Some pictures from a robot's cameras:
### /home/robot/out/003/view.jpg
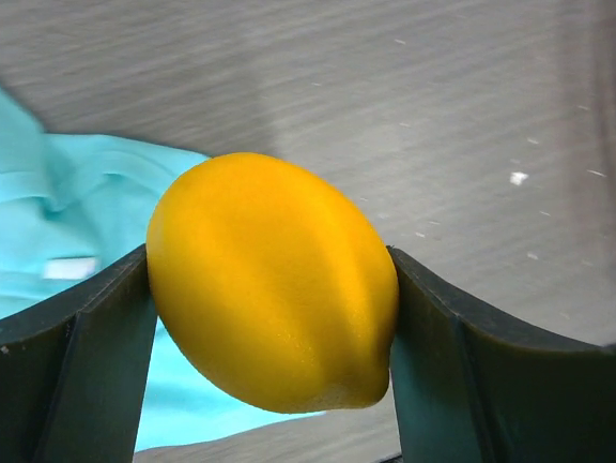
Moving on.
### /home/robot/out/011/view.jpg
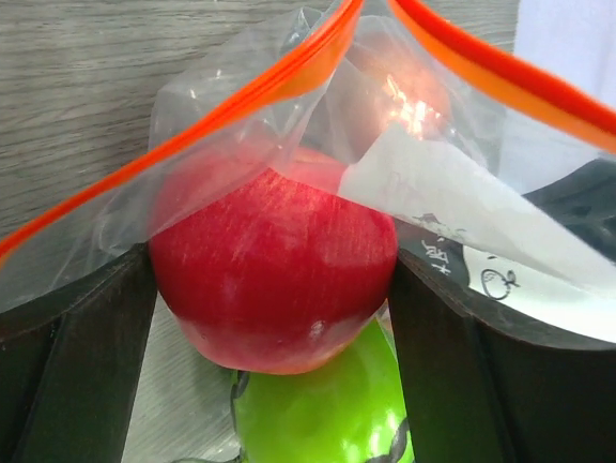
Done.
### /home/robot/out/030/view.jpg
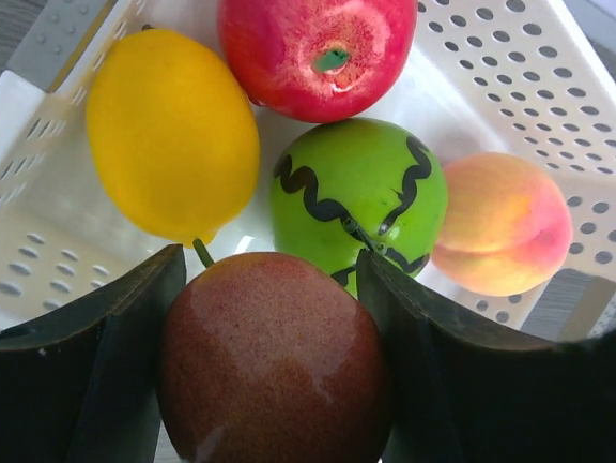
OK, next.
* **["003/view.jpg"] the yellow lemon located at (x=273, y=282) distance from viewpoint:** 0.100 m
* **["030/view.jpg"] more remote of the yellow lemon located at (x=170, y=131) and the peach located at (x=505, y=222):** the peach
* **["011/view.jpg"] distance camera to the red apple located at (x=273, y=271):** 0.112 m
